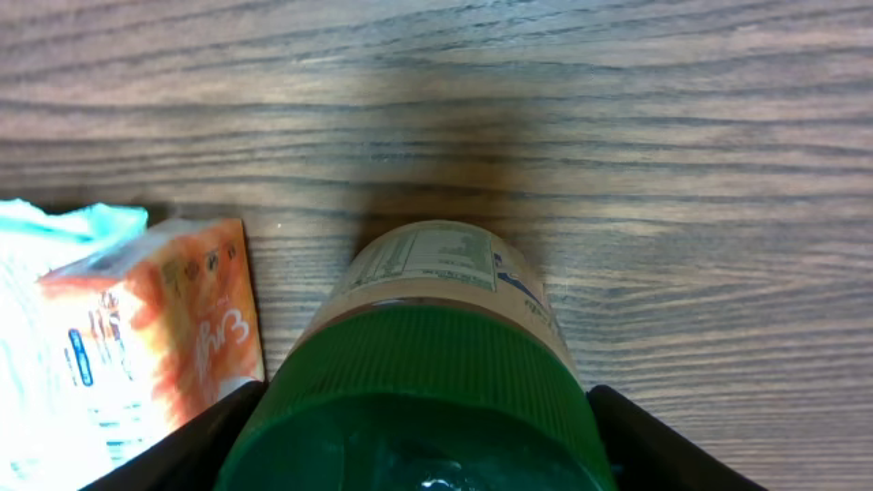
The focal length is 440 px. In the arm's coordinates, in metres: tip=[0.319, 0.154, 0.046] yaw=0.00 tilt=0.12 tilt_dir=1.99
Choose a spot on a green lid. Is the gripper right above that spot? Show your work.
Green lid: pixel (426, 352)
Going straight down, the gripper lands at: (440, 299)
Gap right in the picture ≈ 0.000 m
Gap up in the picture ≈ 0.024 m, after correcting for the viewing angle (in raw pixels, the point is below the landing spot)
Picture right, in the arm's axes = (cos(yaw), sin(yaw)) = (cos(0.00), sin(0.00)) = (1.000, 0.000)
Picture up, in the arm's axes = (-sin(yaw), cos(yaw)) = (0.000, 1.000)
Move = gap right × picture right + gap up × picture up = 0.000 × (1.000, 0.000) + 0.024 × (0.000, 1.000) = (0.000, 0.024) m
New position = tip + move = (0.319, 0.154) + (0.000, 0.024) = (0.319, 0.178) m
Length of the move = √(0.000² + 0.024²) = 0.024 m
Lined up (within 0.02 m)? 0.024 ≥ 0.02, so no
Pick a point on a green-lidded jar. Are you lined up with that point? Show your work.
Green-lidded jar: pixel (426, 394)
Going straight down, the gripper lands at: (440, 299)
Gap right in the picture ≈ 0.000 m
Gap up in the picture ≈ 0.023 m, after correcting for the viewing angle (in raw pixels, the point is below the landing spot)
Picture right, in the arm's axes = (cos(yaw), sin(yaw)) = (cos(0.00), sin(0.00)) = (1.000, 0.000)
Picture up, in the arm's axes = (-sin(yaw), cos(yaw)) = (0.000, 1.000)
Move = gap right × picture right + gap up × picture up = 0.000 × (1.000, 0.000) + 0.023 × (0.000, 1.000) = (0.000, 0.023) m
New position = tip + move = (0.319, 0.154) + (0.000, 0.023) = (0.319, 0.177) m
Length of the move = √(0.000² + 0.023²) = 0.023 m
Lined up (within 0.02 m)? 0.023 ≥ 0.02, so no
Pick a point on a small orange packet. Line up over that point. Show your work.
Small orange packet: pixel (150, 314)
Going straight down, the gripper lands at: (440, 299)
Gap right in the picture ≈ -0.065 m
Gap up in the picture ≈ 0.016 m, after correcting for the viewing angle (in raw pixels, the point is below the landing spot)
Picture right, in the arm's axes = (cos(yaw), sin(yaw)) = (cos(0.00), sin(0.00)) = (1.000, 0.000)
Picture up, in the arm's axes = (-sin(yaw), cos(yaw)) = (0.000, 1.000)
Move = gap right × picture right + gap up × picture up = -0.065 × (1.000, 0.000) + 0.016 × (0.000, 1.000) = (-0.065, 0.016) m
New position = tip + move = (0.319, 0.154) + (-0.065, 0.016) = (0.254, 0.170) m
Length of the move = √((-0.065)² + 0.016²) = 0.067 m
Lined up before moving (within 0.02 m)? 0.067 ≥ 0.02, so no
